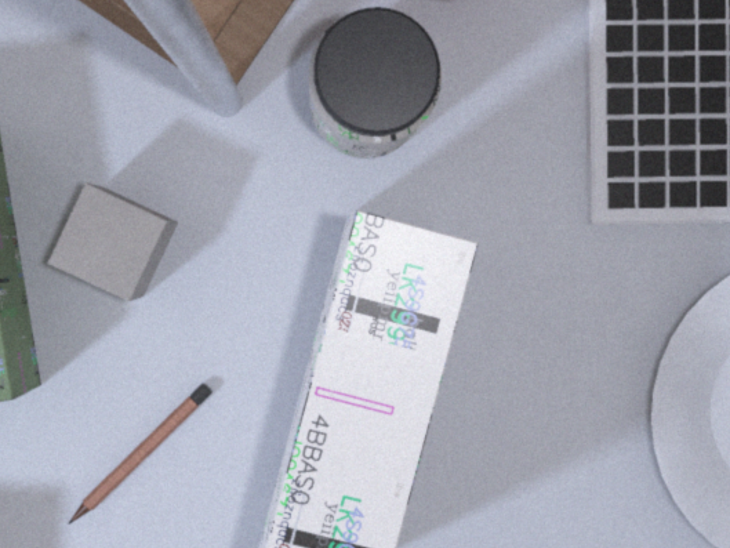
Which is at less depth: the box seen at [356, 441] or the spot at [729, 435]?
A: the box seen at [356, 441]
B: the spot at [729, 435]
A

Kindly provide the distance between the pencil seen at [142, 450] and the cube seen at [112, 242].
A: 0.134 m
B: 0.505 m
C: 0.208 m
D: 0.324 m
A

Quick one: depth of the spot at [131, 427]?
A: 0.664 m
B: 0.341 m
A

